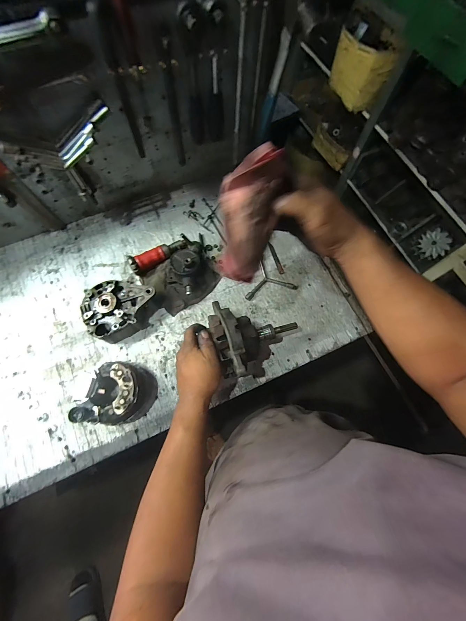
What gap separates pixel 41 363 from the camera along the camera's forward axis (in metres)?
0.597

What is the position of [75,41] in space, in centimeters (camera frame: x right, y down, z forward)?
(-23.5, -40.1, 39.9)

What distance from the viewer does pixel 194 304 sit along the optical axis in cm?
64.7

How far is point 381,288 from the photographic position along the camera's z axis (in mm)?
351

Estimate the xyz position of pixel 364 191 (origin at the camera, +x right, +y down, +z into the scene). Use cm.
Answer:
(64.9, -58.5, 132.2)

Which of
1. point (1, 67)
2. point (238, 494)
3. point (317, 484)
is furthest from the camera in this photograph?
point (1, 67)

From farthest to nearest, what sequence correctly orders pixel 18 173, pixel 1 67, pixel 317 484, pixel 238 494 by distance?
pixel 18 173 → pixel 1 67 → pixel 238 494 → pixel 317 484

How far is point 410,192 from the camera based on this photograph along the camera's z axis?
120.7 centimetres

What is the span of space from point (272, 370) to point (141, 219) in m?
0.522

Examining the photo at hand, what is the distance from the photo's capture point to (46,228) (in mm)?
704

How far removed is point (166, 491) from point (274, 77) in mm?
727

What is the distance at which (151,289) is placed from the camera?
586 mm

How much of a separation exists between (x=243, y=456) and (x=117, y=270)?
1.728 feet

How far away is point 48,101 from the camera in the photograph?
48.4 cm

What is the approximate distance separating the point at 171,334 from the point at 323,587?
1.648 feet

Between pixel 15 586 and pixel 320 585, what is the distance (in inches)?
64.72

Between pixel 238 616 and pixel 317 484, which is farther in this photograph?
pixel 317 484

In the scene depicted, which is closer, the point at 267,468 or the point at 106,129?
the point at 267,468

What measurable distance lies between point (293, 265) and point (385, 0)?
976 mm

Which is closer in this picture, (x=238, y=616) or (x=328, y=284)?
(x=238, y=616)

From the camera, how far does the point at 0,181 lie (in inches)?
21.45

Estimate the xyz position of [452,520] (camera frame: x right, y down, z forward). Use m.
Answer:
(0.144, 0.138, 0.176)

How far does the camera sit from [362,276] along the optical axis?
0.360m
